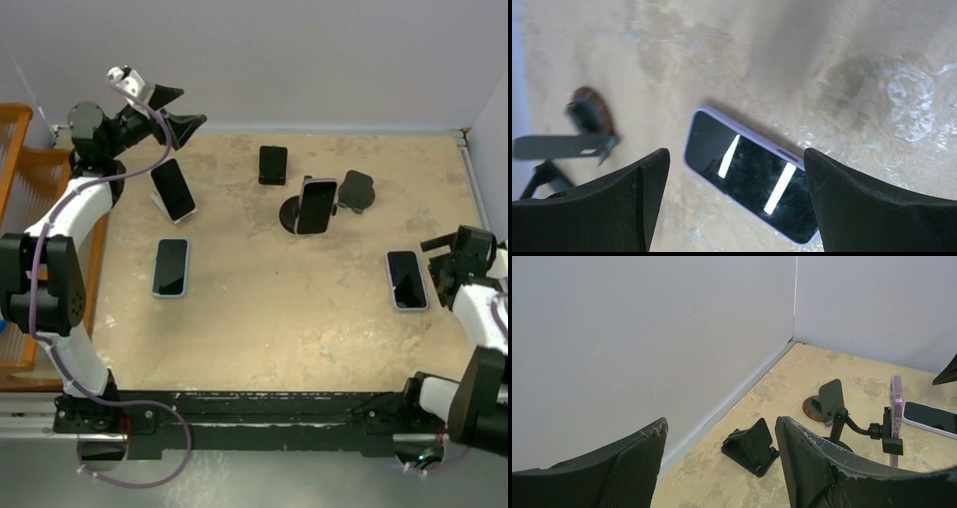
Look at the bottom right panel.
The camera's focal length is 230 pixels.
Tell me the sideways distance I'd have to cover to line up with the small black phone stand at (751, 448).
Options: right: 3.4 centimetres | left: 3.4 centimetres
right: 3.4 centimetres
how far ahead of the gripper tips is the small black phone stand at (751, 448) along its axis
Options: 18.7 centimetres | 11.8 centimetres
11.8 centimetres
